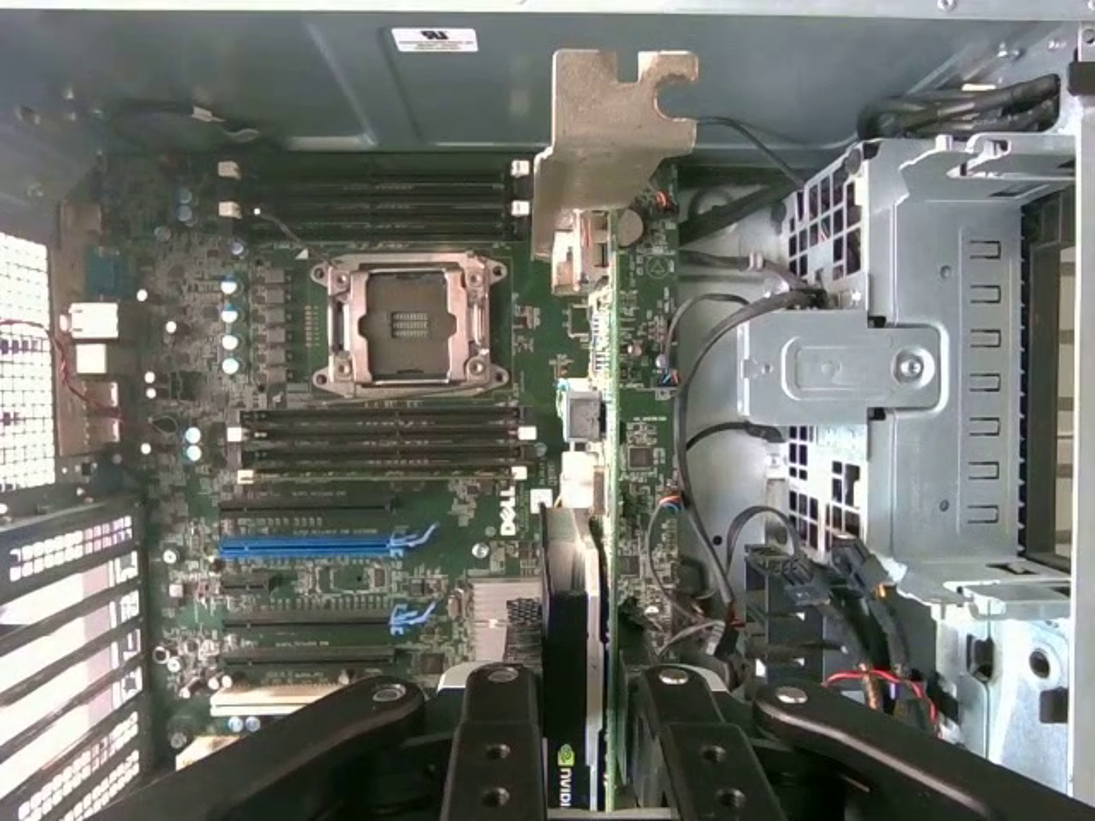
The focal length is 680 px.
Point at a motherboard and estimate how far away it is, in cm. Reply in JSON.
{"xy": [373, 394], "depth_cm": 35.4}
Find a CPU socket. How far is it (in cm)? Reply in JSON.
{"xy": [408, 315], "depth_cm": 35.4}
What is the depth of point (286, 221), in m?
0.351
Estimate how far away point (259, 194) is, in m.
0.347
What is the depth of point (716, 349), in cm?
36.7
